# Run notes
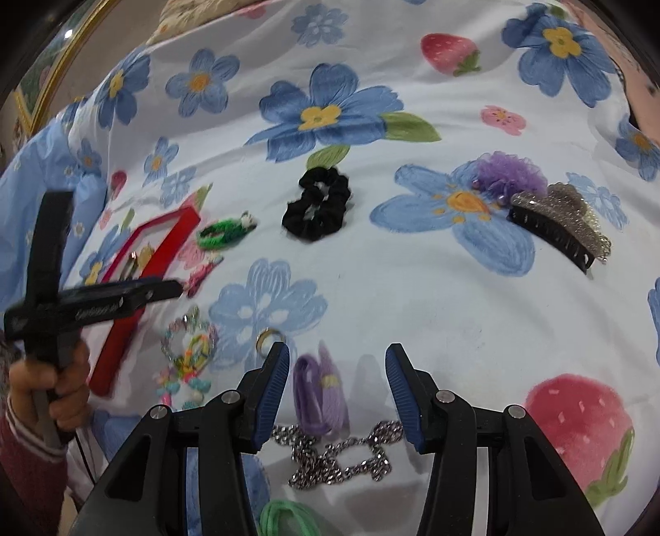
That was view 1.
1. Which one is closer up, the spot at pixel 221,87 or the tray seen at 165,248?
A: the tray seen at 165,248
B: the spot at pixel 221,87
A
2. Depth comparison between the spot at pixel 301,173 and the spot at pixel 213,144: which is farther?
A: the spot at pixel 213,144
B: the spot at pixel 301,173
A
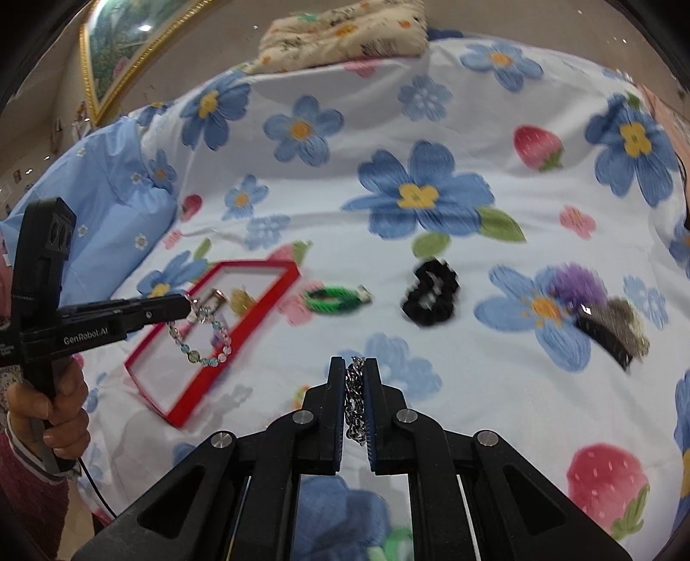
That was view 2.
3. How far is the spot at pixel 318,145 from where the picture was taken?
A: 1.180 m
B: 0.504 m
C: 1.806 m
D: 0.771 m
B
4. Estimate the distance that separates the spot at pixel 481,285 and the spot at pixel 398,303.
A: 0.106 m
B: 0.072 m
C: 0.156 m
A
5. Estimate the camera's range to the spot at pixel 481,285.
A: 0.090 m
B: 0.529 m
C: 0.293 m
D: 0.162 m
C
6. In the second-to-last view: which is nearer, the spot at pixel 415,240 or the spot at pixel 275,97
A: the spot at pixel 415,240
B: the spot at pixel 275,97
A
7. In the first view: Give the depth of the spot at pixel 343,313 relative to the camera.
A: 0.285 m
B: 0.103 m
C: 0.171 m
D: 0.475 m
C
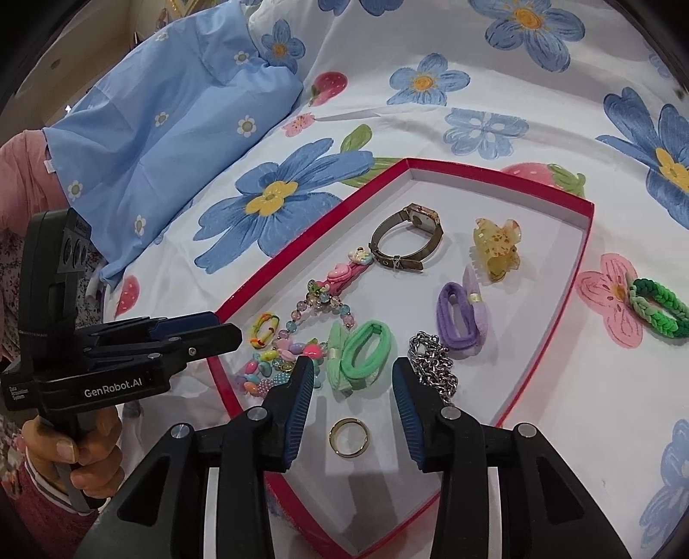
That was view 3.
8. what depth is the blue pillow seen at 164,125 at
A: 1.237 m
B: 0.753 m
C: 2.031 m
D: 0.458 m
D
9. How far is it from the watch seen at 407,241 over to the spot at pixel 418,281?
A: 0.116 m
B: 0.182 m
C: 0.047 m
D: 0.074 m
C
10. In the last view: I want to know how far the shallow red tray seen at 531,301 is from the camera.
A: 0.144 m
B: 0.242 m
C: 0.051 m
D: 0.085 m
A
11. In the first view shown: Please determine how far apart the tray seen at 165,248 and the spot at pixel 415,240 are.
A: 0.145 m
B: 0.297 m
B
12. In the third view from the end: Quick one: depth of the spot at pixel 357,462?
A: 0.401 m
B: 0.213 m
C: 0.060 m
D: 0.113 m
D
